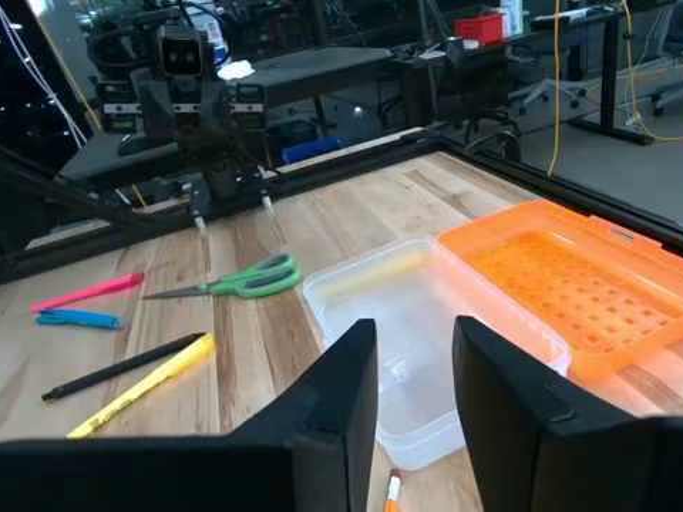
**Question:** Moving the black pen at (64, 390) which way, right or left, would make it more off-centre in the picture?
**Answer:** left

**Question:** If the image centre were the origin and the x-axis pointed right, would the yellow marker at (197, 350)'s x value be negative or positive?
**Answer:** negative

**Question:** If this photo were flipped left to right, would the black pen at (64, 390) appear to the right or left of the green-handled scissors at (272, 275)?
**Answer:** right

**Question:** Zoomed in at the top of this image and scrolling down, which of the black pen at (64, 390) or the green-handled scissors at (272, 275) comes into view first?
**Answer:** the green-handled scissors

